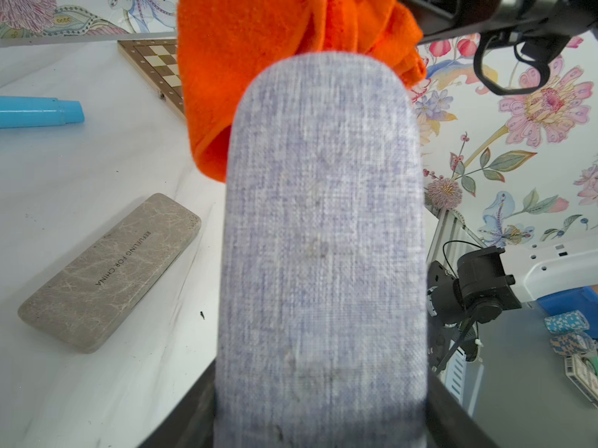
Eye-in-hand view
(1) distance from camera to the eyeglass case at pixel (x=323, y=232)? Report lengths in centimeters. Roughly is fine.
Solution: The eyeglass case at pixel (x=323, y=232) sits about 7 cm away.
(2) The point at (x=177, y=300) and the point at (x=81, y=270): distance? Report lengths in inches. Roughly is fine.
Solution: That's roughly 4 in.
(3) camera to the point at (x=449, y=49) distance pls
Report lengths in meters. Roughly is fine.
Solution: Somewhere near 0.50 m.
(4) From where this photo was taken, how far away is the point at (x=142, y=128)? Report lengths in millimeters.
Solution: 401 mm.
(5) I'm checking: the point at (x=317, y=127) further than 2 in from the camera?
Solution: yes
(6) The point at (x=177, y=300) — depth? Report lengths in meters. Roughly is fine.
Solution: Looks like 0.31 m.
